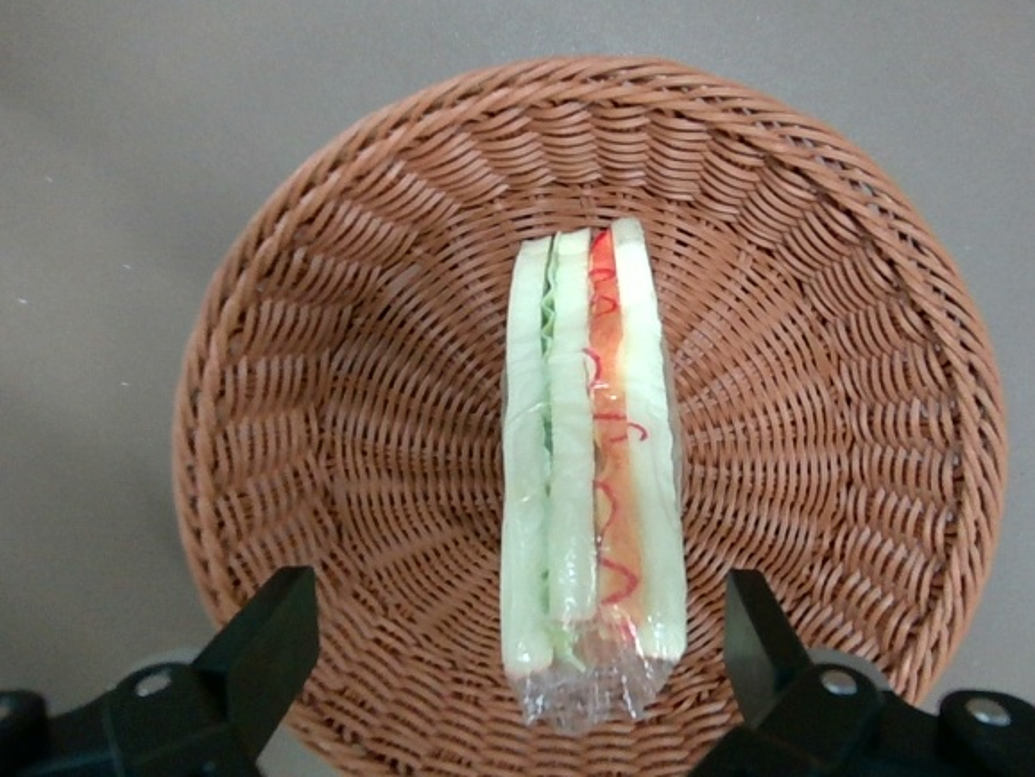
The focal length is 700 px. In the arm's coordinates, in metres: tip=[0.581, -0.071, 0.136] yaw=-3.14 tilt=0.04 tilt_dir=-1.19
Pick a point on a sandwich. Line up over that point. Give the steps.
Sandwich: at (593, 473)
Going straight down, the gripper lands at: (531, 550)
Error right in the image ≈ 0.017 m
Error up in the image ≈ 0.017 m
Image right, in the arm's axes = (cos(yaw), sin(yaw)) = (cos(-3.14), sin(-3.14)) = (-1.000, -0.002)
Image up, in the arm's axes = (-sin(yaw), cos(yaw)) = (0.002, -1.000)
Move = error right · image right + error up · image up = 0.017 · (-1.000, -0.002) + 0.017 · (0.002, -1.000) = (-0.017, -0.017) m
New position = tip + move = (0.581, -0.071) + (-0.017, -0.017) = (0.564, -0.088) m
Length of the move = √((-0.017)² + (-0.017)²) = 0.024 m
Already lined up (within 0.02 m)? 0.024 ≥ 0.02, so no
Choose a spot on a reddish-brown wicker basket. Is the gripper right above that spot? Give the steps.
Reddish-brown wicker basket: at (359, 276)
Going straight down, the gripper lands at: (531, 550)
Error right in the image ≈ -0.073 m
Error up in the image ≈ 0.070 m
Image right, in the arm's axes = (cos(yaw), sin(yaw)) = (cos(-3.14), sin(-3.14)) = (-1.000, -0.002)
Image up, in the arm's axes = (-sin(yaw), cos(yaw)) = (0.002, -1.000)
Move = error right · image right + error up · image up = -0.073 · (-1.000, -0.002) + 0.070 · (0.002, -1.000) = (0.073, -0.070) m
New position = tip + move = (0.581, -0.071) + (0.073, -0.070) = (0.654, -0.141) m
Length of the move = √(0.073² + (-0.070)²) = 0.101 m
Lined up (within 0.02 m)? 0.101 ≥ 0.02, so no
